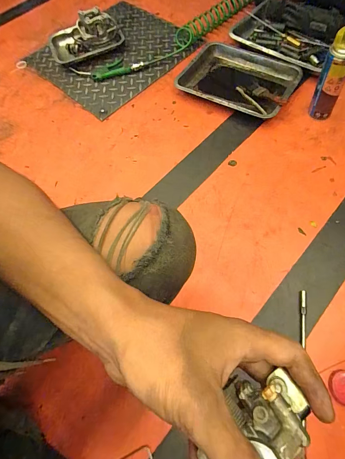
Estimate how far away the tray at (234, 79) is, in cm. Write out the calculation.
Edges: (189, 62), (289, 97)
Real span ≈ 34.5 cm
Apparent span = √((289 − 189)² + (97 − 62)²) = 106 px
Focal length ≈ 270 px
Depth = focal length × real span ÷ apparent span = 270 × 34.5 ÷ 106 = 87.9 cm
